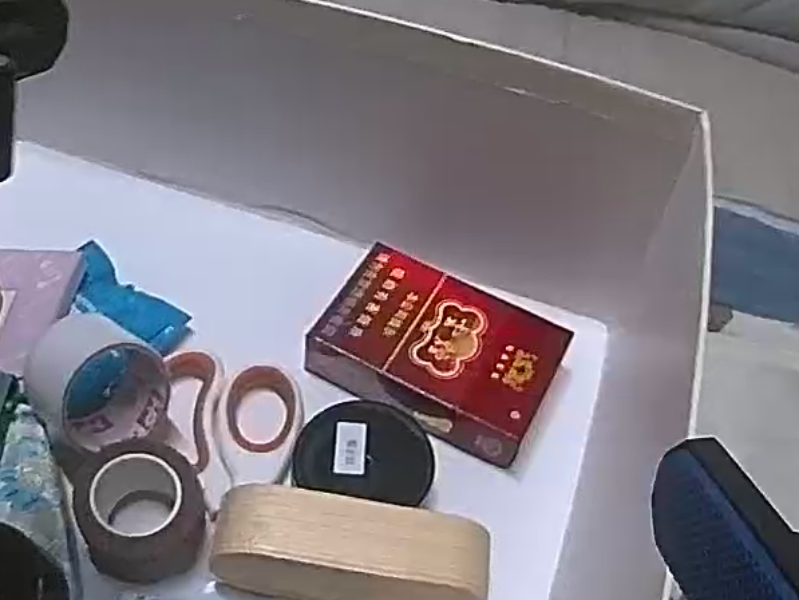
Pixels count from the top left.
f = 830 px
From the camera's view, would pushing the red cigarette pack near [410, 335] on its right side make it slide toward the tape roll near [142, 473]? Yes
Does the part of the white box near [238, 135] fall inside the left half of the frame? Yes
If this image were rotated a full 360 degrees, on which side of the tape roll near [142, 473] would the red cigarette pack near [410, 335] be, left or right? Right
If paint floods the photo upward from the bottom, does the tape roll near [142, 473] stay clear of it longer than the red cigarette pack near [410, 335]? No
